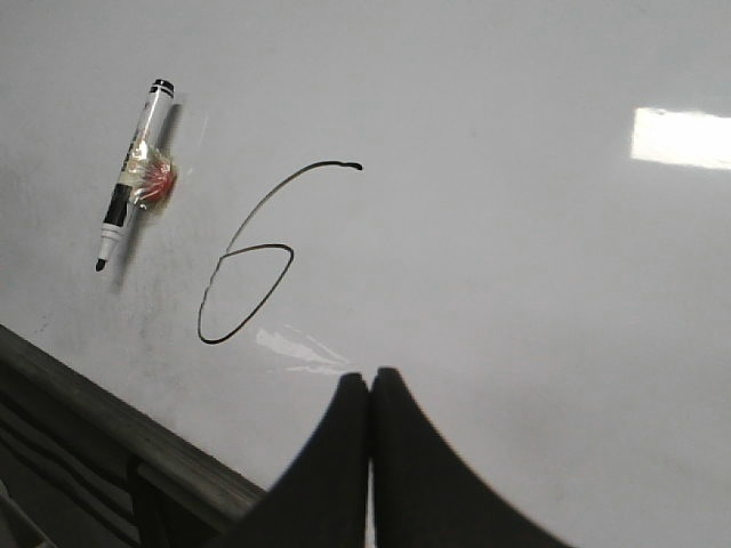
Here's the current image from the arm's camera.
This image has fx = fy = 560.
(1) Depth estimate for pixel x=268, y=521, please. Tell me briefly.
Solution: It's 6.6 centimetres away.
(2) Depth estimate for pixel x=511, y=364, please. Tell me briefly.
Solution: It's 24.2 centimetres away.
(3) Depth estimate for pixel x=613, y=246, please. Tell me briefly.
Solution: It's 23.7 centimetres away.
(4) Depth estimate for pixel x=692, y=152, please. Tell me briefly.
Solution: It's 23.5 centimetres away.
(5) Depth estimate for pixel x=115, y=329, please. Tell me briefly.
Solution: It's 37.7 centimetres away.
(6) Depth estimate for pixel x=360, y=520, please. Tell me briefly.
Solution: It's 6.7 centimetres away.
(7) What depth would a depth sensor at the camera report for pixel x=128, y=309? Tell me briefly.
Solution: Estimated at 37.6 centimetres.
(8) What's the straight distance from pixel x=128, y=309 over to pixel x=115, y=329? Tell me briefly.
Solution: Just about 1.6 centimetres.
